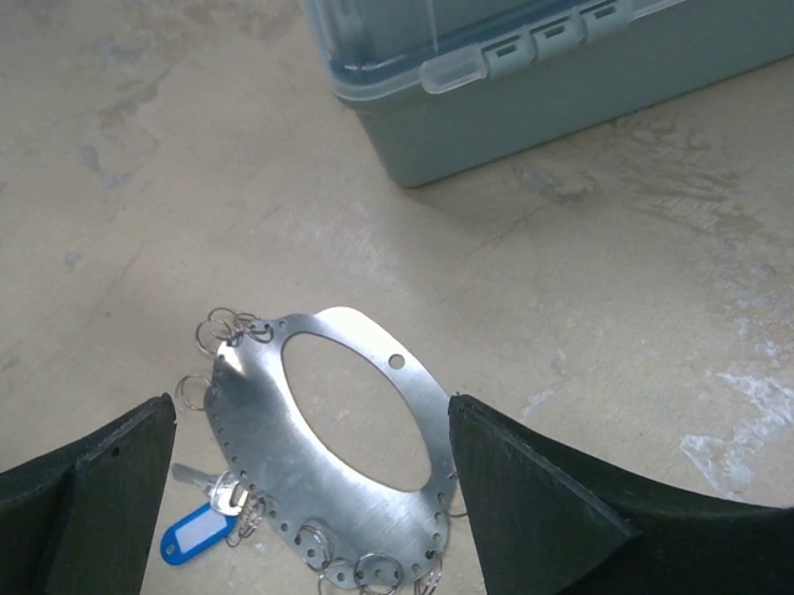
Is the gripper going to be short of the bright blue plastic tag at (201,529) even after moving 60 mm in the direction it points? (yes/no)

No.

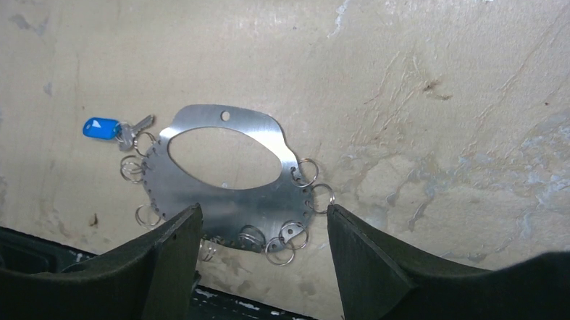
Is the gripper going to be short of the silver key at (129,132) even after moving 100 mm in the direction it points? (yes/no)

Yes.

